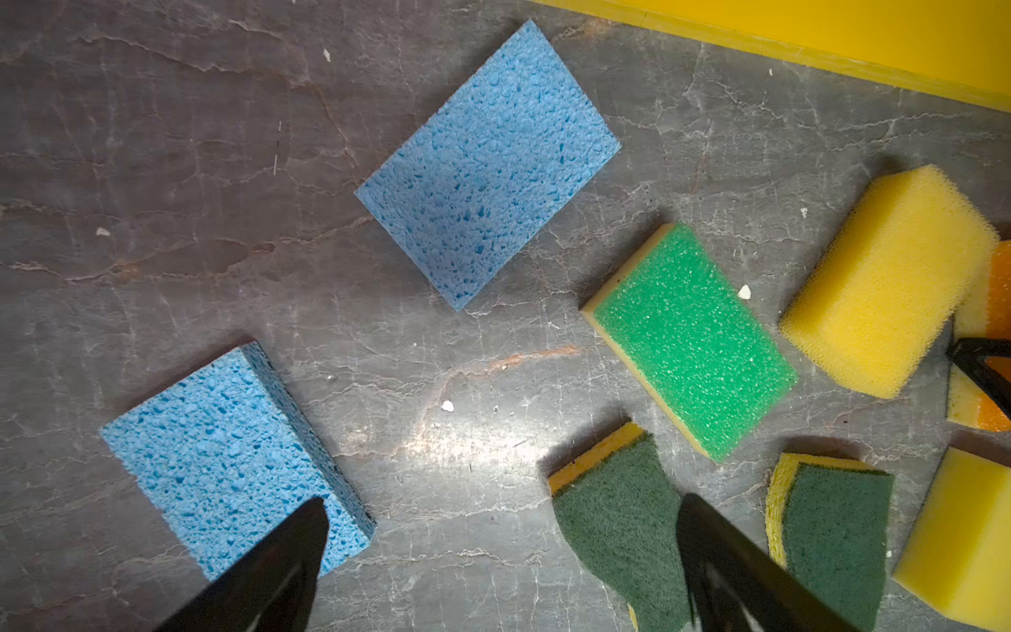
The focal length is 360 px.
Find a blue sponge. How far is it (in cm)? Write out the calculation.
Pixel: (517, 141)
Edge pixels: (405, 252), (576, 82)
Apparent size = sqrt((576 - 405)**2 + (252 - 82)**2) = 241 px
Actual size ~ 11.9 cm
Depth = focal length * actual size / apparent size = 360 * 11.9 / 241 = 17.8 cm
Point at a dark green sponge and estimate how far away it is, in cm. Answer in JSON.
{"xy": [837, 503], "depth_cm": 21.4}
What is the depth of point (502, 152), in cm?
18.1
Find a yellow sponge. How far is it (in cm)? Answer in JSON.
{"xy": [907, 255], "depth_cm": 20.1}
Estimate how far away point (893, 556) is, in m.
0.253
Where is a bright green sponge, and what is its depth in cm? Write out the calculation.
Pixel: (668, 312)
Edge pixels: (627, 261), (760, 420)
Apparent size = sqrt((760 - 627)**2 + (420 - 261)**2) = 207 px
Actual size ~ 11.7 cm
Depth = focal length * actual size / apparent size = 360 * 11.7 / 207 = 20.3 cm
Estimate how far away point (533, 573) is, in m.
0.220
